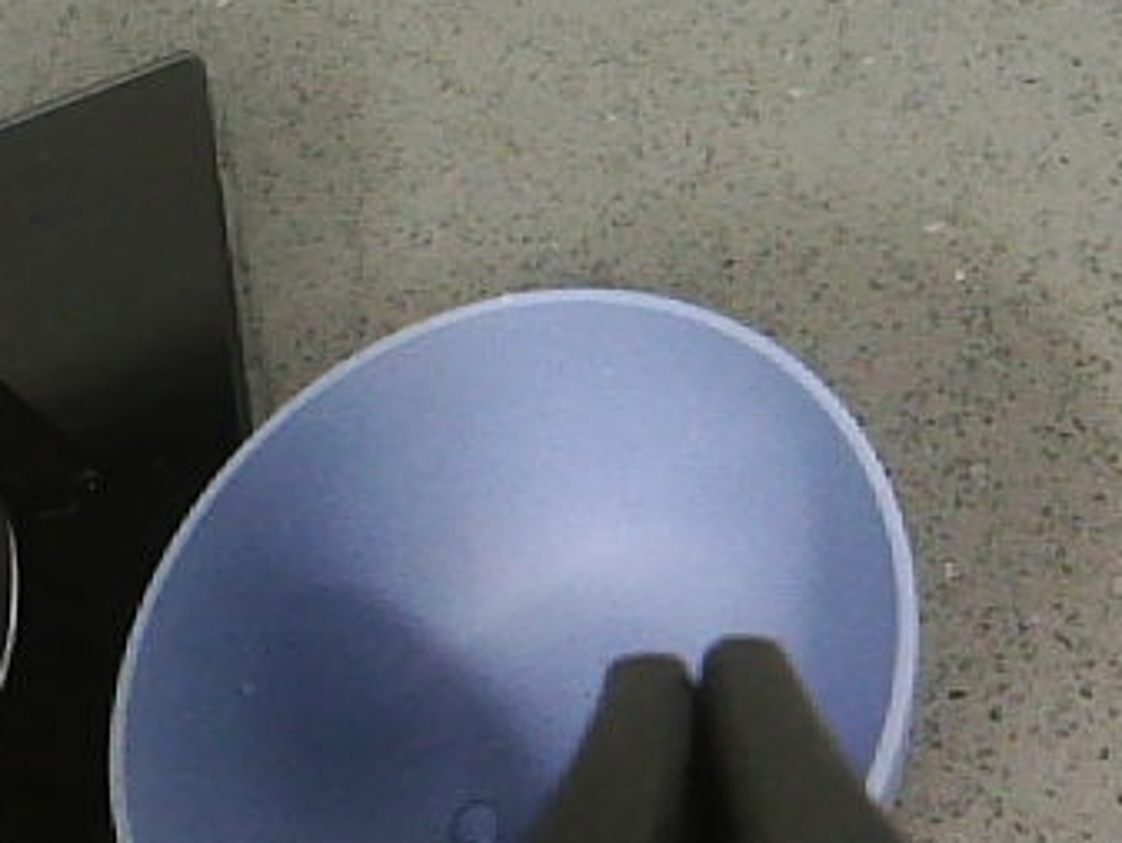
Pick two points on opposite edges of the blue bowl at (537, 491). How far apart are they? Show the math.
Physical size ≈ 14.9 cm
Edges: (116, 821), (874, 453)
Size in pixels = √((874 - 116)² + (821 - 453)²) = 843 px
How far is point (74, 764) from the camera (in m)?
0.38
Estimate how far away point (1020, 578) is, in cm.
35.2
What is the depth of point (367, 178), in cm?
46.9
